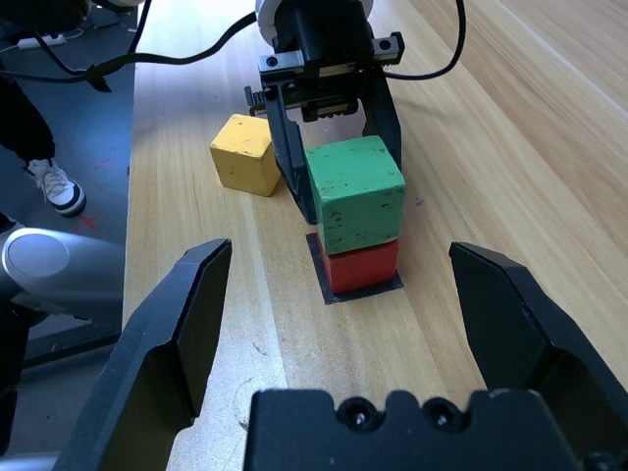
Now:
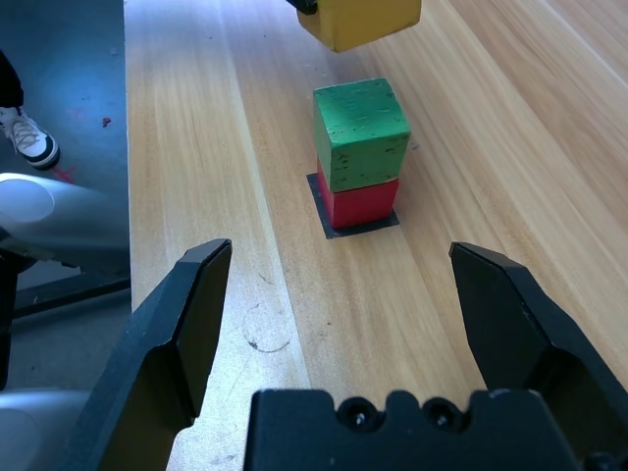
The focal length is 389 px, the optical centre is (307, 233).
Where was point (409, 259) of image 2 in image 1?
[414, 326]
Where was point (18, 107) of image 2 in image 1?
[49, 159]
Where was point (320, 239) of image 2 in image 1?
[318, 305]
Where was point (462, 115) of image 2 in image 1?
[469, 167]
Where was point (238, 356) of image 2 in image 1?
[228, 439]
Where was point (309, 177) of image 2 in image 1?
[308, 236]
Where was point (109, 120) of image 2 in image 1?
hidden
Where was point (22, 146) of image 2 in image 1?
[51, 195]
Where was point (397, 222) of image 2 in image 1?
[401, 285]
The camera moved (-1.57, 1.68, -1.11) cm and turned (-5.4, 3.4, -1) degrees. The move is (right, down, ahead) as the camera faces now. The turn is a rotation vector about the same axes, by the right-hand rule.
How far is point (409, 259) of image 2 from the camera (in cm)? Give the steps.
Match in image 1: (414, 326)
Lens distortion: small
With the camera's turn undone = (414, 326) rotated by (5.4, -3.4, 1) degrees = (387, 289)
Parallax in y = 289 - 259 = 30 px
Pixels from centre = 289 - 233 = 56 px
Depth = (focal length * move down - pixels from centre * move ahead) / parallax = (389 * 1.68 - 56 * (-1.11)) / 30 = (653.52 - (-62.16)) / 30 = 715.68 / 30 = 23.9 cm
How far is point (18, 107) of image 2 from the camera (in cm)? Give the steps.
Match in image 1: (49, 159)
Lens distortion: small
With the camera's turn undone = (49, 159) rotated by (5.4, -3.4, 1) degrees = (9, 111)
Parallax in x = 9 - 18 = -9 px, too small to triangulate
Depth ≈ 122.3 cm
